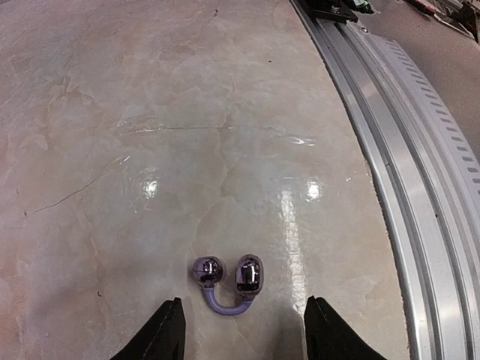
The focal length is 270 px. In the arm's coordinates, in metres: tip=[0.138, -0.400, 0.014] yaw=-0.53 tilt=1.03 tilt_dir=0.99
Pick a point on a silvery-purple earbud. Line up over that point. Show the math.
Silvery-purple earbud: at (249, 277)
Spot straight below the gripper: (242, 312)
Error right in the image ≈ 0.001 m
Error up in the image ≈ 0.014 m
Image right, in the arm's axes = (cos(yaw), sin(yaw)) = (cos(-0.53), sin(-0.53)) = (0.863, -0.506)
Image up, in the arm's axes = (-sin(yaw), cos(yaw)) = (0.506, 0.863)
Move = error right × image right + error up × image up = 0.001 × (0.863, -0.506) + 0.014 × (0.506, 0.863) = (0.008, 0.012) m
New position = tip + move = (0.138, -0.400) + (0.008, 0.012) = (0.146, -0.388) m
Length of the move = √(0.008² + 0.012²) = 0.014 m
Lined up already (within 0.02 m)? 0.014 < 0.02, so yes
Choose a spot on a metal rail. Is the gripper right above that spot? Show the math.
Metal rail: at (419, 187)
Spot straight below the gripper: (242, 312)
Error right in the image ≈ 0.118 m
Error up in the image ≈ 0.066 m
Image right, in the arm's axes = (cos(yaw), sin(yaw)) = (cos(-0.53), sin(-0.53)) = (0.863, -0.506)
Image up, in the arm's axes = (-sin(yaw), cos(yaw)) = (0.506, 0.863)
Move = error right × image right + error up × image up = 0.118 × (0.863, -0.506) + 0.066 × (0.506, 0.863) = (0.135, -0.003) m
New position = tip + move = (0.138, -0.400) + (0.135, -0.003) = (0.273, -0.403) m
Length of the move = √(0.135² + (-0.003)²) = 0.135 m
Lined up (within 0.02 m)? 0.135 ≥ 0.02, so no
